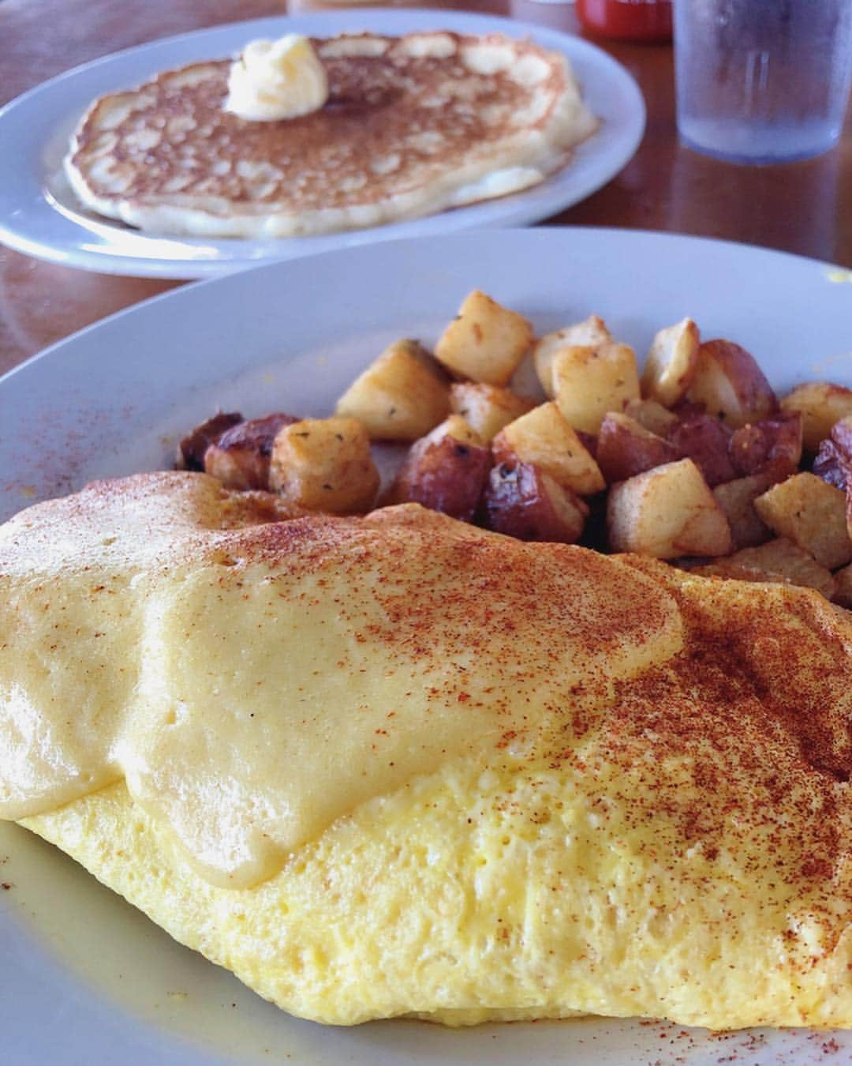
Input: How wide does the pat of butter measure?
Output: Approx. 1.2 in.
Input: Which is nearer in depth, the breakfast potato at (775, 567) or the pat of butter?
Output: The breakfast potato.
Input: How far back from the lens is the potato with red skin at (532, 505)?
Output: Approx. 13.3 in.
